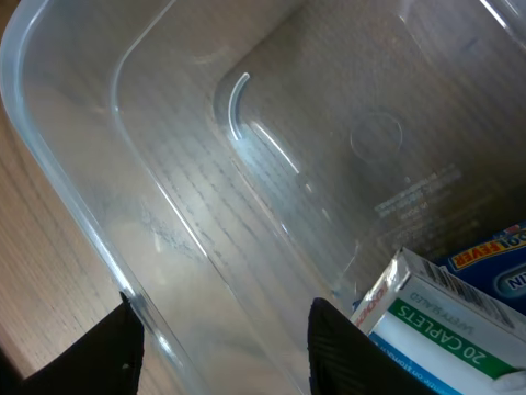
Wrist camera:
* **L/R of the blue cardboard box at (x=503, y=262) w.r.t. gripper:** Right.
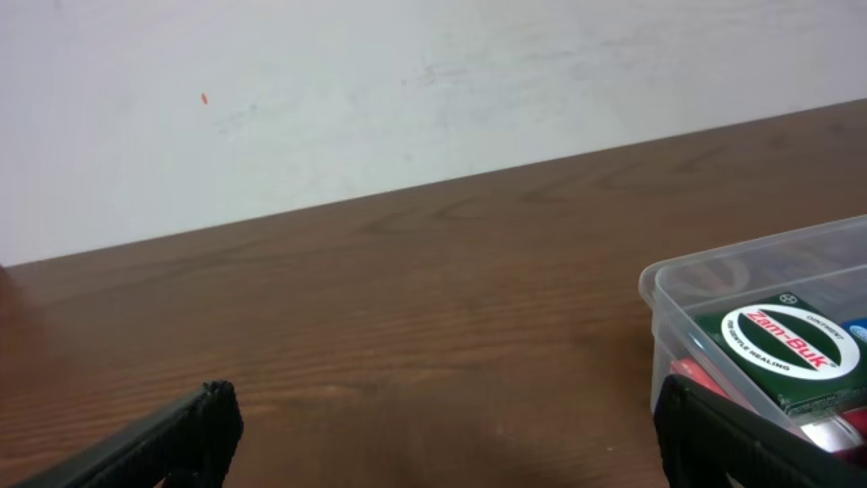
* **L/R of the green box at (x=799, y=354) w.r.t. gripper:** Right.
